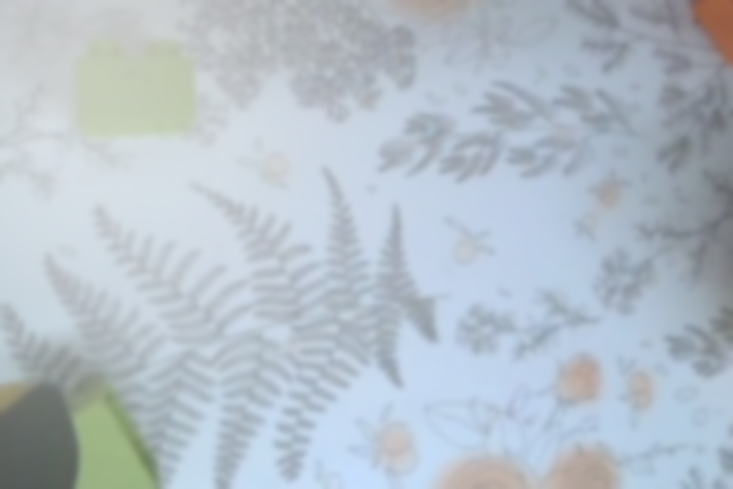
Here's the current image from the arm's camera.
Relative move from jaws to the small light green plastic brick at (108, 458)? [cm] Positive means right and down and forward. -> -8.2, +9.4, +7.6
